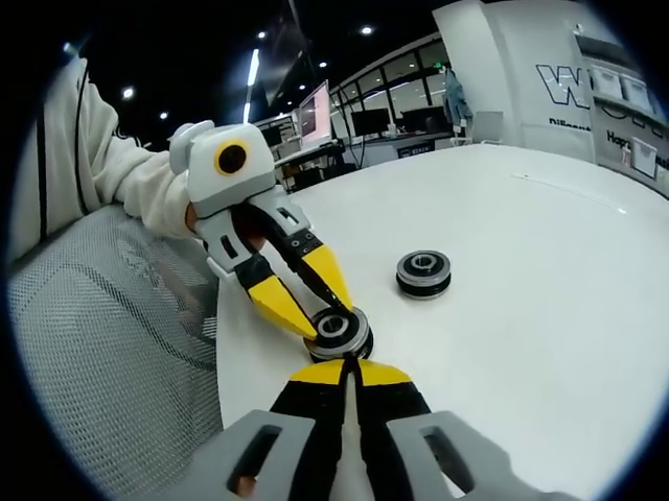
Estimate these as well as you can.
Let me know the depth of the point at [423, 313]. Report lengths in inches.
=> about 5.7 inches
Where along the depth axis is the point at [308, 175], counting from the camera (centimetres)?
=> about 363.9 centimetres
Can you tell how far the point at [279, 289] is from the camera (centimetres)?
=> about 13.0 centimetres
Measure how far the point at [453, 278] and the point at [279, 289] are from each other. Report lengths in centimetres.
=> about 13.3 centimetres
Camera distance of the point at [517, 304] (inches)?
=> about 4.7 inches
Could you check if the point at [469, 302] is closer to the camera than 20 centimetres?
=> yes
